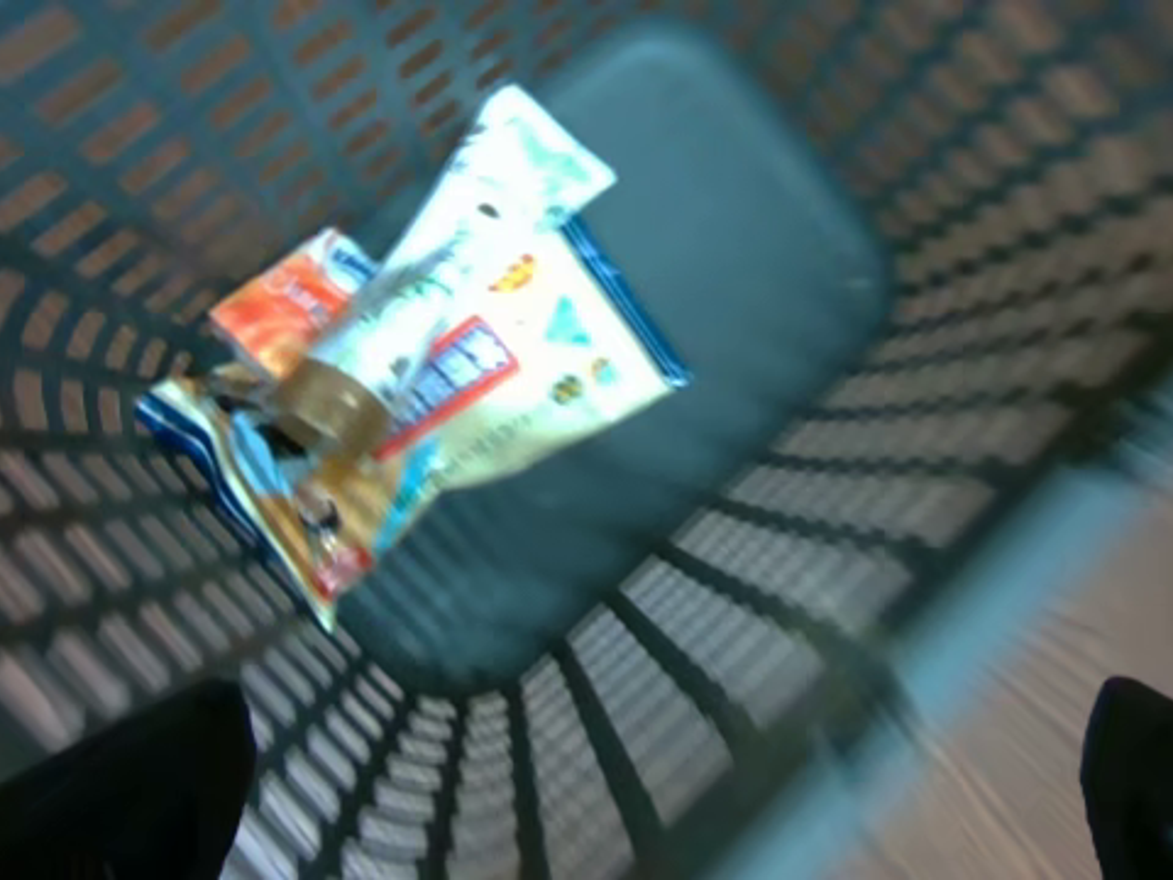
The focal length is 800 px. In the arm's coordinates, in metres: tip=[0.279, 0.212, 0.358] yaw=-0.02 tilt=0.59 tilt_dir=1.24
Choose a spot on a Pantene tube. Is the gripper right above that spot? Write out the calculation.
Pantene tube: pixel (521, 174)
Going straight down, the gripper lands at: (522, 569)
Gap right in the picture ≈ -0.008 m
Gap up in the picture ≈ 0.200 m
Picture right, in the arm's axes = (cos(yaw), sin(yaw)) = (cos(-0.02), sin(-0.02)) = (1.000, -0.020)
Picture up, in the arm's axes = (-sin(yaw), cos(yaw)) = (0.020, 1.000)
Move = gap right × picture right + gap up × picture up = -0.008 × (1.000, -0.020) + 0.200 × (0.020, 1.000) = (-0.004, 0.200) m
Target = tip + move = (0.279, 0.212) + (-0.004, 0.200) = (0.275, 0.412) m
Length of the move = √((-0.004)² + 0.200²) = 0.200 m
Lined up (within 0.02 m)? 0.200 ≥ 0.02, so no
